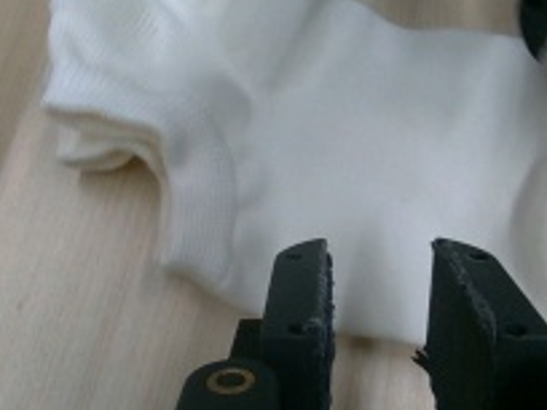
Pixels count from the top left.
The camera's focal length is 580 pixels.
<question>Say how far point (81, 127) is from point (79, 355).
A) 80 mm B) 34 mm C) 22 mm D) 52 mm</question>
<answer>D</answer>
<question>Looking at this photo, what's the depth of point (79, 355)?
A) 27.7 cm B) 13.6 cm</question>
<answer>B</answer>
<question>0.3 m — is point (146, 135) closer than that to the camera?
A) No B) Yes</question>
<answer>B</answer>
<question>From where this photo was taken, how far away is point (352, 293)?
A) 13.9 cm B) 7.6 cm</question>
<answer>A</answer>
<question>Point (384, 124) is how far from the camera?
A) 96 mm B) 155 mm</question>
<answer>B</answer>
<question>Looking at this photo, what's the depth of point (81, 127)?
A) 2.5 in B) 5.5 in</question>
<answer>B</answer>
